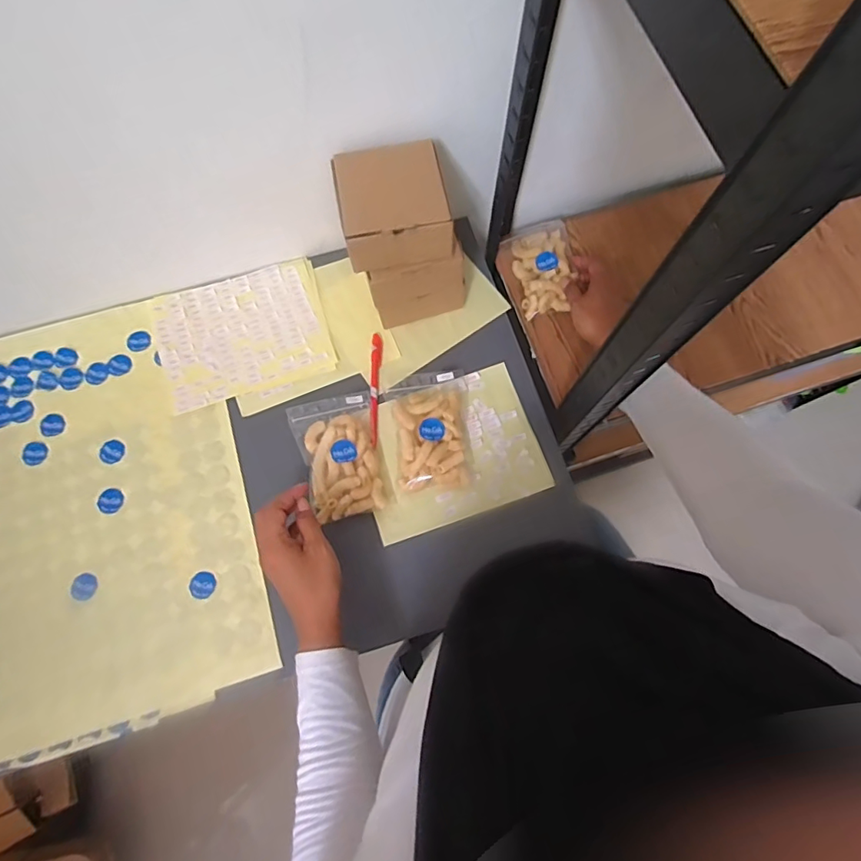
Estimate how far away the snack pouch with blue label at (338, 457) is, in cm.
57.6
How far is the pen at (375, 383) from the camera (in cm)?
61.6
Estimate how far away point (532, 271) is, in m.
0.653
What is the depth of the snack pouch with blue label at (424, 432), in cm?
58.8
